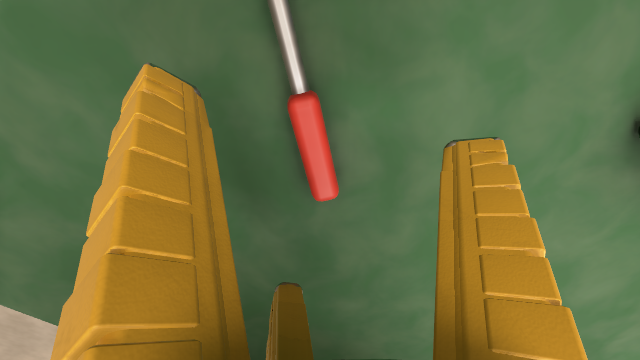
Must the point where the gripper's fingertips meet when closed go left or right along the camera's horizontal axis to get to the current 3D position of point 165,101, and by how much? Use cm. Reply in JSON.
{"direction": "left", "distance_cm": 4.1}

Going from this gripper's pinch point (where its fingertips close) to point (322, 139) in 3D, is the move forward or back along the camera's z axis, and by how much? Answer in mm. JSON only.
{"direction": "forward", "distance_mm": 30}

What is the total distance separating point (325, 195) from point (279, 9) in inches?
4.08

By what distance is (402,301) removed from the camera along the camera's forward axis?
0.894 feet

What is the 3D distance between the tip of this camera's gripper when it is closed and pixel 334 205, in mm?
78

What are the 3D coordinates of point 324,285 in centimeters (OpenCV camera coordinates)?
(0.4, 9.2, 25.5)

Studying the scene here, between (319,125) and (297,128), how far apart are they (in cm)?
1.2

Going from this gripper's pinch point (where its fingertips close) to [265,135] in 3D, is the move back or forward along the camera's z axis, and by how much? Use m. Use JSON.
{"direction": "forward", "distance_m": 0.045}

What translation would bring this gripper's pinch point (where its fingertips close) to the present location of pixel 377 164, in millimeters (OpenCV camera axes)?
(42, -16, 60)

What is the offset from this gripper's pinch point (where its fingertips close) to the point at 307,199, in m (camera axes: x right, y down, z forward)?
(-0.005, 0.008, 0.072)

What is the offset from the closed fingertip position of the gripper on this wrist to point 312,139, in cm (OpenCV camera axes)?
(-0.1, -2.9, 2.9)

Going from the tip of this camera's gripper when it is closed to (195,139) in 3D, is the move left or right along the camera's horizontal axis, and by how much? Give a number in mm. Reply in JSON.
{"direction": "left", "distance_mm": 32}

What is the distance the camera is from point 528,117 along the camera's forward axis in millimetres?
184

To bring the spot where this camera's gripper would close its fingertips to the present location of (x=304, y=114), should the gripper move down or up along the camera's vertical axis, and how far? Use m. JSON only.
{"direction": "up", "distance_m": 0.041}

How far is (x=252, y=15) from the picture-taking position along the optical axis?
0.147 metres

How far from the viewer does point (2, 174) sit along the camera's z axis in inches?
7.28

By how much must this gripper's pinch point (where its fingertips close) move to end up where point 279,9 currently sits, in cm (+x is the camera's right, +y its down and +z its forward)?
(-1.6, -8.6, 0.2)

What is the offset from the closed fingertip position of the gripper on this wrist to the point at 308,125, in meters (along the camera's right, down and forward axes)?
(-0.003, -0.036, 0.024)

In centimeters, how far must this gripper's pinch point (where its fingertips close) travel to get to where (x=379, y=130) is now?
7.2

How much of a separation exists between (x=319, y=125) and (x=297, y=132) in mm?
13
